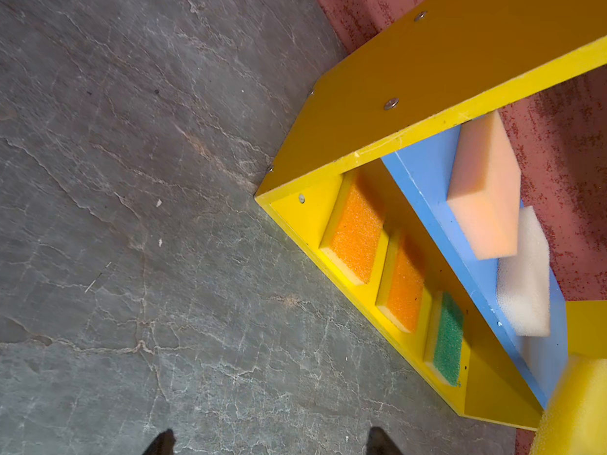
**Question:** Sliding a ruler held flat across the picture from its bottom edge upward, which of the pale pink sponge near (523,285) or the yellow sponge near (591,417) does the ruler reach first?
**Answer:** The yellow sponge.

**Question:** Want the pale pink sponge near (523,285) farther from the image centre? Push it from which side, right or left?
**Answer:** Left.

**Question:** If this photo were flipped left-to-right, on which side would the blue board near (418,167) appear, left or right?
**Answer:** Left.

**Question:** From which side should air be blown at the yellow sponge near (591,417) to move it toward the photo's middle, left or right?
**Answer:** Right.

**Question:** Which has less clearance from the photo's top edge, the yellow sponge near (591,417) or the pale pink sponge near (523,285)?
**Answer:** The pale pink sponge.

